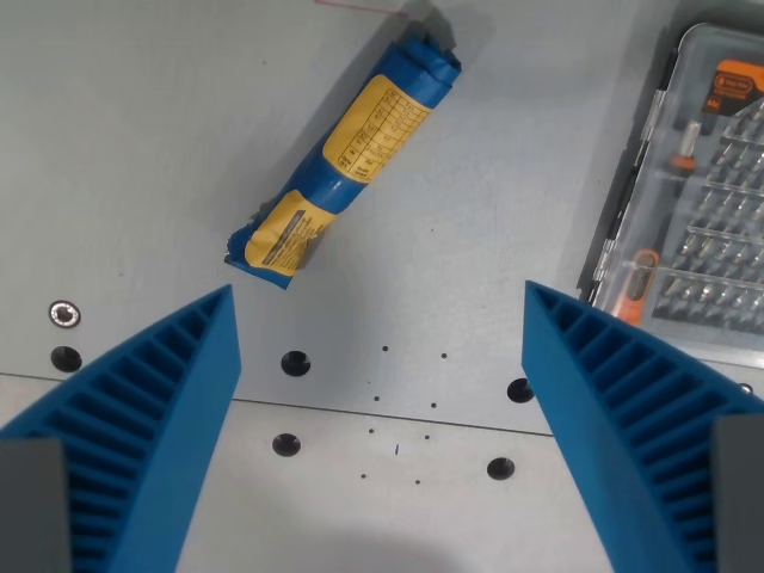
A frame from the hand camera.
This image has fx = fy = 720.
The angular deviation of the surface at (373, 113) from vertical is 59°.
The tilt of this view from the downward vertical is 26°.
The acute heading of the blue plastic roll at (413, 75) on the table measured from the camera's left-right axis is 52°.
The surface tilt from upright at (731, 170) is 87°.
